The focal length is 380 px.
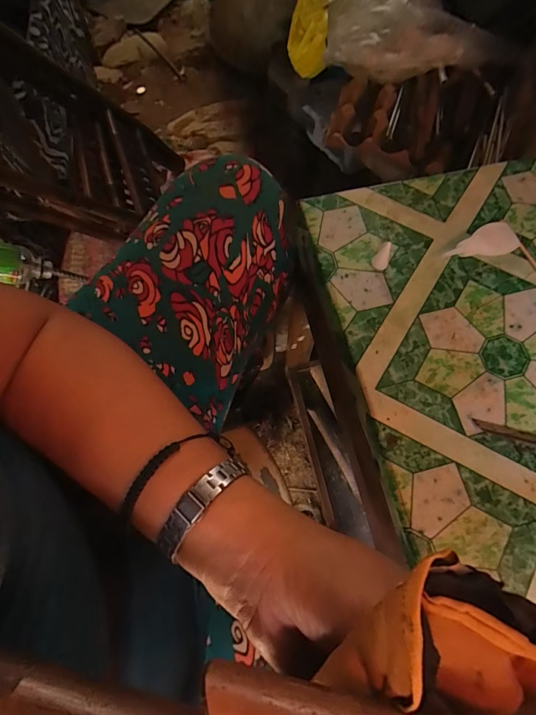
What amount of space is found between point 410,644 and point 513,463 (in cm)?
22.1

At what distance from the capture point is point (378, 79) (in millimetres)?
502

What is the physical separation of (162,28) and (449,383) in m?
1.596

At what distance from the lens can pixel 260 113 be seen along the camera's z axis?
954 millimetres

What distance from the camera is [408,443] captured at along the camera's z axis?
0.301 meters

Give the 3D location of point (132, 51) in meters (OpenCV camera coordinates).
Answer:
(-0.421, -0.958, 1.187)

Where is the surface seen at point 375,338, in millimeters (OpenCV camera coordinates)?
(93, -17, 327)

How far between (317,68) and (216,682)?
822 mm

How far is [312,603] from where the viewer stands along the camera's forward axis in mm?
169

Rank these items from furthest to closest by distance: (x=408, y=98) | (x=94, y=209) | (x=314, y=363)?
(x=314, y=363), (x=94, y=209), (x=408, y=98)

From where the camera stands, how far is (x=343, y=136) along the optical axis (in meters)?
0.534

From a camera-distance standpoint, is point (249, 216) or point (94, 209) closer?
point (249, 216)

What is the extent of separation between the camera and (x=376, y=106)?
53.4 centimetres

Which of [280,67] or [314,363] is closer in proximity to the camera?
[314,363]

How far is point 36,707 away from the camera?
15.1cm

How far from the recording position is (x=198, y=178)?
0.361 meters

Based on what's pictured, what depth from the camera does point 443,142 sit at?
0.521 m

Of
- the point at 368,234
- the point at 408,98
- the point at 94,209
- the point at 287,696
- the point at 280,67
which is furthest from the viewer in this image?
the point at 280,67

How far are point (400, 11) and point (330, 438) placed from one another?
68.6 cm

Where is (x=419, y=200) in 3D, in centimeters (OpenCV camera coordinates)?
(14.9, -15.5, 36.7)

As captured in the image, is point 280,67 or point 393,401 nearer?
point 393,401

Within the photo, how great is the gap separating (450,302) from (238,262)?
0.199 meters

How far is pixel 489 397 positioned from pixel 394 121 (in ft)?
1.400
